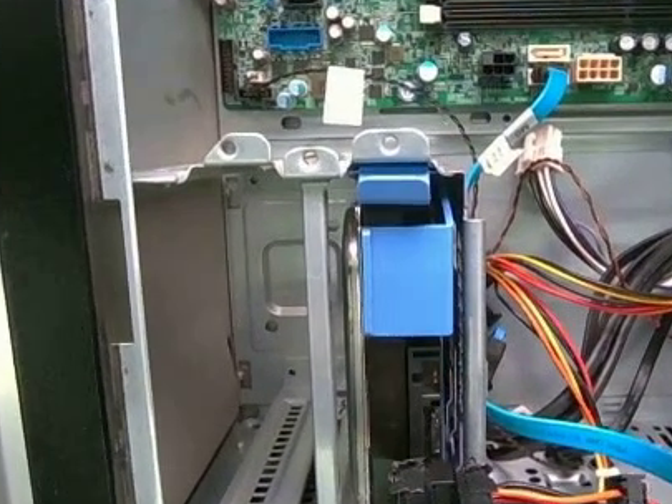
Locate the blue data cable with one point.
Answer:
[616, 456]

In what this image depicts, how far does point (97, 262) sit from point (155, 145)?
0.094 metres

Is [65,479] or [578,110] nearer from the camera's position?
[65,479]

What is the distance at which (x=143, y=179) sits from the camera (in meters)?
0.153

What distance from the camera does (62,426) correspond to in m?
0.150

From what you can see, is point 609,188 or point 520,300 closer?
point 520,300

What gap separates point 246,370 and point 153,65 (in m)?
0.154

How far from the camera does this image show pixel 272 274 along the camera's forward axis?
31.9 cm

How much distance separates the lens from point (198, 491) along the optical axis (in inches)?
9.57

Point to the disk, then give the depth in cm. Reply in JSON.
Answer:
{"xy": [409, 281], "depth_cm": 15.3}

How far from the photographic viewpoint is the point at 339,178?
0.509 feet

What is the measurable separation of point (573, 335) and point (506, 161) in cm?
11.3

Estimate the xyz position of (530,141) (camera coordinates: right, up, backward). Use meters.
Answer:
(0.086, 0.049, -0.283)

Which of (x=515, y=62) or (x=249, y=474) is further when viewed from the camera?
(x=515, y=62)

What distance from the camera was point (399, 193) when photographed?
14.5cm

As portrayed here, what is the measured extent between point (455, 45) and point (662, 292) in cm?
13.3

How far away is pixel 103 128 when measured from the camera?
14.4 cm

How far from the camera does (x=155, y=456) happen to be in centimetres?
15.7

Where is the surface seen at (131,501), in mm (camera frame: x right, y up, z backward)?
(-47, -58, -158)
